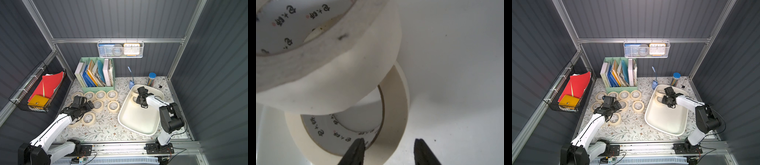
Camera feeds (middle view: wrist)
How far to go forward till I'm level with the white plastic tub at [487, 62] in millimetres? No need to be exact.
48mm.
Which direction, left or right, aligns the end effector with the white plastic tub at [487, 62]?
Right.
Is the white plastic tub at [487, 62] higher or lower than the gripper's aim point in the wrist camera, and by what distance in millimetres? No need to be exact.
Up 46mm.
